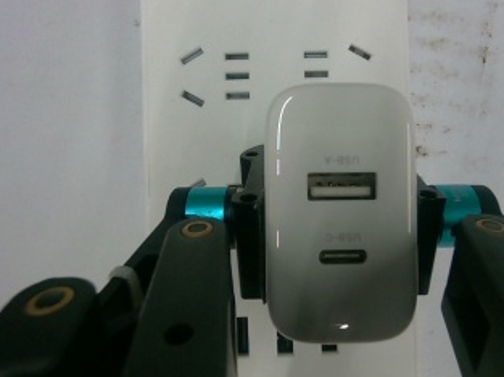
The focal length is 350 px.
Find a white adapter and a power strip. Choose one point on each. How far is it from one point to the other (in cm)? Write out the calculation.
White adapter: pixel (340, 160), depth ≈ 8.2 cm
Power strip: pixel (231, 50), depth ≈ 11.1 cm
Gap in the image plane ≈ 4.9 cm
Depth gap = 11.1 - 8.2 = 2.9 cm
Distance = √(gap in the image plane² + depth gap²) = √(4.9² + 2.9²) = 5.7 cm
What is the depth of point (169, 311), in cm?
5.6
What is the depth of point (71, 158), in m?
0.14
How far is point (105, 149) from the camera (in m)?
0.14
